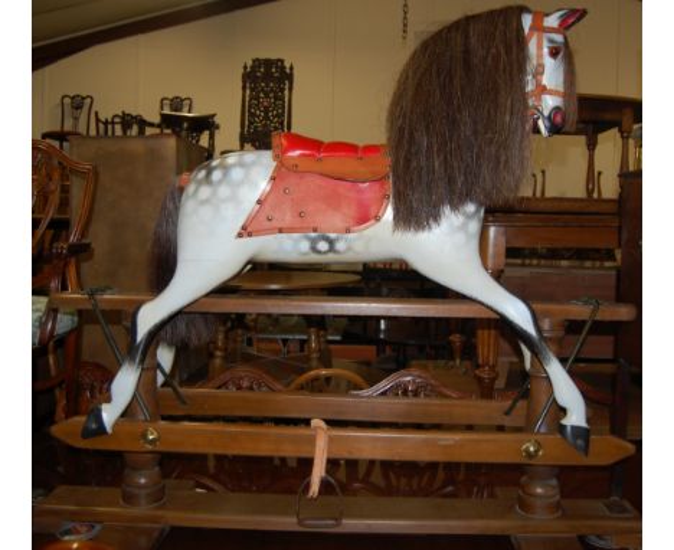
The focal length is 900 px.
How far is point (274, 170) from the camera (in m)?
1.710
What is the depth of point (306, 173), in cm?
170.5
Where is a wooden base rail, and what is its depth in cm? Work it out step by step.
Position in the image: (355, 513)
Edges: (39, 504), (640, 521)
Apparent span = sqrt((640 - 39)**2 + (521 - 504)**2) = 601 px
Actual span ~ 118.8 cm
Depth = focal length * actual span / apparent span = 900 * 118.8 / 601 = 177.9 cm
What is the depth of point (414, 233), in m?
1.678
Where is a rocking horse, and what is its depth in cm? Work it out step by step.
Position in the image: (380, 189)
Edges: (82, 431), (571, 89)
Apparent span = sqrt((571 - 82)**2 + (431 - 89)**2) = 597 px
Actual span ~ 111.4 cm
Depth = focal length * actual span / apparent span = 900 * 111.4 / 597 = 167.9 cm
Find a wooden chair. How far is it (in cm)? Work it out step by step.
Position in the image: (58, 267)
Edges: (58, 149), (58, 416)
Apparent span = 416 - 149 = 267 px
Actual span ~ 68.2 cm
Depth = focal length * actual span / apparent span = 900 * 68.2 / 267 = 229.9 cm
